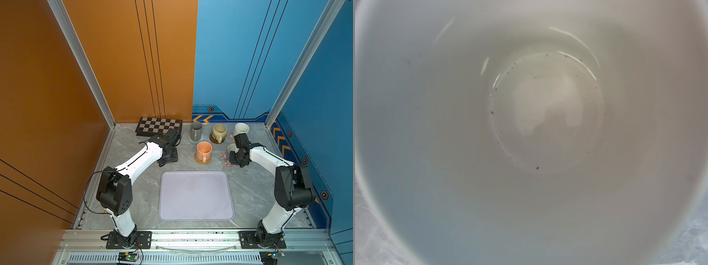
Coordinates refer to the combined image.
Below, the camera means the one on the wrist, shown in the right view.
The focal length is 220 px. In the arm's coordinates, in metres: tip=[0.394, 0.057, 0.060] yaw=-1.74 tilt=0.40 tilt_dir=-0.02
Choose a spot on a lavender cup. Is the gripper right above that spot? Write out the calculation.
Lavender cup: at (536, 120)
Where the gripper would land: (551, 212)
Error right in the picture ≈ -0.009 m
Error up in the picture ≈ 0.056 m
Picture right, in the arm's axes = (cos(yaw), sin(yaw)) = (cos(-1.74), sin(-1.74)) = (-0.168, -0.986)
Picture up, in the arm's axes = (-sin(yaw), cos(yaw)) = (0.986, -0.168)
Move = error right * picture right + error up * picture up = -0.009 * (-0.168, -0.986) + 0.056 * (0.986, -0.168) = (0.057, -0.001) m
Target = tip + move = (0.394, 0.057) + (0.057, -0.001) = (0.451, 0.056) m
Length of the move = sqrt(0.057^2 + (-0.001)^2) = 0.057 m
Lined up (within 0.02 m)? 0.057 >= 0.02, so no
